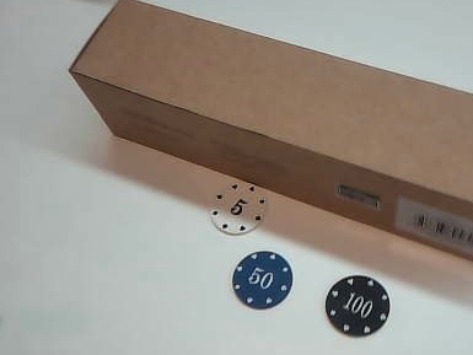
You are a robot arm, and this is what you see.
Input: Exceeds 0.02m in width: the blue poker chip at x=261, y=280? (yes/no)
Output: yes
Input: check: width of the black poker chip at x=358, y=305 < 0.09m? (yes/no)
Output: yes
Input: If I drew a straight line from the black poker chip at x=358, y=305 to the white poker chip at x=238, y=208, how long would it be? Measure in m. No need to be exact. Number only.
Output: 0.10
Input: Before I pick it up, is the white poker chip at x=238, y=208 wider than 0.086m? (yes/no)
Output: no
